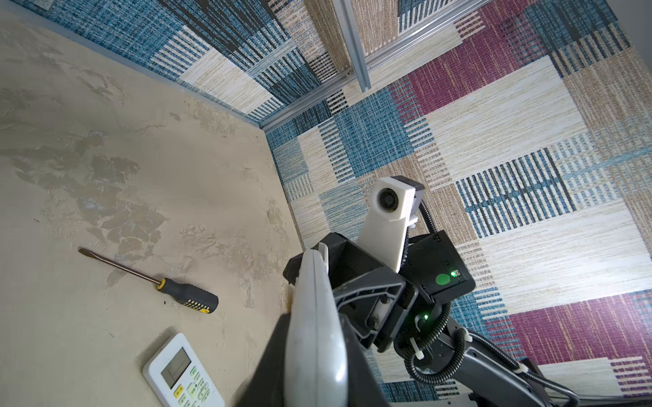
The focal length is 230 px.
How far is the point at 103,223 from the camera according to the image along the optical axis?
0.294m

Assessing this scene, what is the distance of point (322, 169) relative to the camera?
0.796 metres

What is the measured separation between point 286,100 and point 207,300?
630mm

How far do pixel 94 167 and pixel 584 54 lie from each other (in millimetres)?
997

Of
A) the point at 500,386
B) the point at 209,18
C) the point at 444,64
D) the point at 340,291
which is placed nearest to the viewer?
the point at 340,291

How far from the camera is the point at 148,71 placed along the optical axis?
18.08 inches

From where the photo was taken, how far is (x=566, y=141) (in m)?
0.550

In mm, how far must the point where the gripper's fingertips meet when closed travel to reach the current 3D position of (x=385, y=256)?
151

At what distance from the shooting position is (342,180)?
2.529 feet

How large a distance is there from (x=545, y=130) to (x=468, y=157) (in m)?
0.169

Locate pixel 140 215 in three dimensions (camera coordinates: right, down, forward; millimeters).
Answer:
(-256, 26, 338)

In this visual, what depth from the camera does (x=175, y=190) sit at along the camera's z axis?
0.407 meters

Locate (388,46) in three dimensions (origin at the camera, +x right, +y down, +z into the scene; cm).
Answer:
(22.5, -41.8, 68.0)

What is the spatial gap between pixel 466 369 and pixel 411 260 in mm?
176

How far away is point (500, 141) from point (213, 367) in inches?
31.27

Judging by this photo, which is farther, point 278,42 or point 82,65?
point 278,42

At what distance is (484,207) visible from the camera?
2.026 ft

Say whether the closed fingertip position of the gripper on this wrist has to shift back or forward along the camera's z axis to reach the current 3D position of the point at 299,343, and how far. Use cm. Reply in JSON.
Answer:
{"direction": "back", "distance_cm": 3.3}

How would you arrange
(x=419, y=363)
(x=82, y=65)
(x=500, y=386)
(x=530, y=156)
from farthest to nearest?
(x=530, y=156), (x=82, y=65), (x=500, y=386), (x=419, y=363)

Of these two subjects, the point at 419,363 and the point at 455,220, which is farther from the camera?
the point at 455,220

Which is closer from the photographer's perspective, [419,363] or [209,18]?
[419,363]

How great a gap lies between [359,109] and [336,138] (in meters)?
0.115

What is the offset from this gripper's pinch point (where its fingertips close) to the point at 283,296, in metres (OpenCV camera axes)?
(-0.075, 0.190, 0.491)

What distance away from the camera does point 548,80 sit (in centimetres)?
56.1

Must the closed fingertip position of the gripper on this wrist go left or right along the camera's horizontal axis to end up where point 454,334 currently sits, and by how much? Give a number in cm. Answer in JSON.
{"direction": "right", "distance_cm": 19.1}

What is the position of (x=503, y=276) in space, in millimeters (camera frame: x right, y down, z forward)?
(505, 198, 605)

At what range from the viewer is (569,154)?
0.548 metres
